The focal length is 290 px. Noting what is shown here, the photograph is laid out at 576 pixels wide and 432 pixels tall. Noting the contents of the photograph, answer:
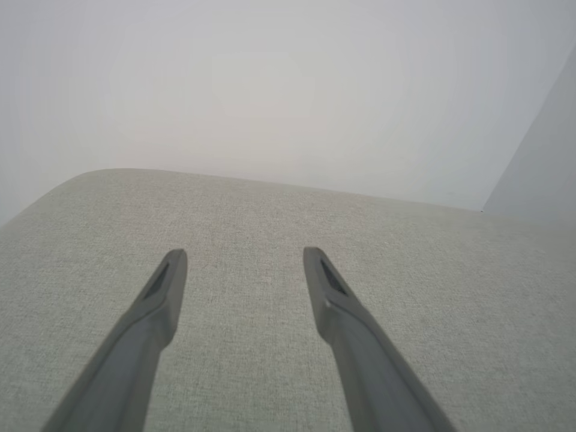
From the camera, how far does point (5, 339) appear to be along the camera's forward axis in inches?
7.11

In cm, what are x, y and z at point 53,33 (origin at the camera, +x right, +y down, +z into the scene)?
(-46.3, -36.6, 52.2)

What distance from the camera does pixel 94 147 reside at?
25.56 inches

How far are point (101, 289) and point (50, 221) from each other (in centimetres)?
15.6

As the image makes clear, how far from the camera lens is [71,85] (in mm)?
577

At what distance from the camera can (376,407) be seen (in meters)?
0.057

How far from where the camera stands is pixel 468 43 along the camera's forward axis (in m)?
0.608

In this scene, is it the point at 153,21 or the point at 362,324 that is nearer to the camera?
the point at 362,324

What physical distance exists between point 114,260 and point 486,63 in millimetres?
756

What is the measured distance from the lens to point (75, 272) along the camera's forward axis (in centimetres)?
24.3

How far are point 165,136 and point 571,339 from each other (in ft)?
2.364

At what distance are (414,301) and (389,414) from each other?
252 millimetres

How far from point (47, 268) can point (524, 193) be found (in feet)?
3.275

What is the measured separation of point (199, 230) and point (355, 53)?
0.491 meters

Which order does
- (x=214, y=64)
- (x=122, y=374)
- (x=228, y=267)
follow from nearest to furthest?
(x=122, y=374)
(x=228, y=267)
(x=214, y=64)

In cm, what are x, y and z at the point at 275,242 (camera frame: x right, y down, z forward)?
(-1.5, 3.0, 32.4)

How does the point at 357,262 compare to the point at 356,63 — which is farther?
the point at 356,63

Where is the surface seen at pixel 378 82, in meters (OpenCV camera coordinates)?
(0.183, -0.273, 0.633)

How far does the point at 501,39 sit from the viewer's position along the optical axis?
61.0 centimetres

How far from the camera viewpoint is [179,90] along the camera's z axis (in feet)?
1.988

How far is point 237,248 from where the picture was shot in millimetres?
306

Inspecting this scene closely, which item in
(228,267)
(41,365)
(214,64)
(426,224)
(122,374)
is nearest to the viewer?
(122,374)
